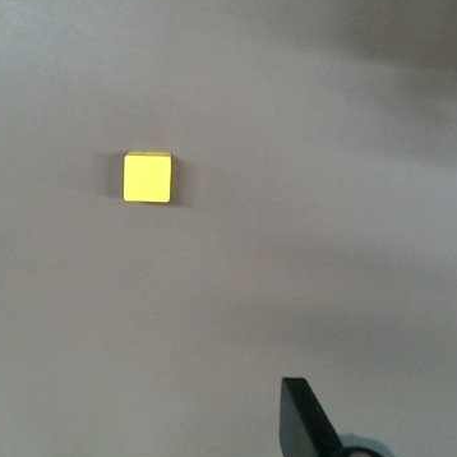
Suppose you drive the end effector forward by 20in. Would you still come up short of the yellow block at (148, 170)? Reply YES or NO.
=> NO
